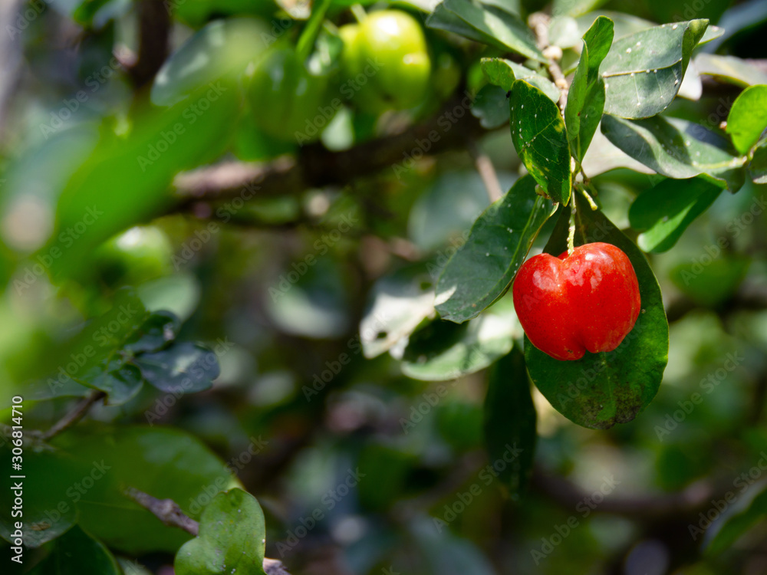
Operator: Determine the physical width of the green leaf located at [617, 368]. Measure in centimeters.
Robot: Approximately 2.2 cm.
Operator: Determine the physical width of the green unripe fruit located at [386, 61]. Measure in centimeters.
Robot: Approximately 1.9 cm.
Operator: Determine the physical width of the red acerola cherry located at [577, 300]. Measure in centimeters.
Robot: Approximately 1.9 cm.
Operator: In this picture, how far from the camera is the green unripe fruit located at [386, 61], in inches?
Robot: The camera is 6.7 in from the green unripe fruit located at [386, 61].
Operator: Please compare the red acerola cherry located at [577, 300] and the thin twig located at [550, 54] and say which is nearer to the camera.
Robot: I'd say the red acerola cherry.
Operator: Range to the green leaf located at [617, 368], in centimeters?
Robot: About 12.8 cm.
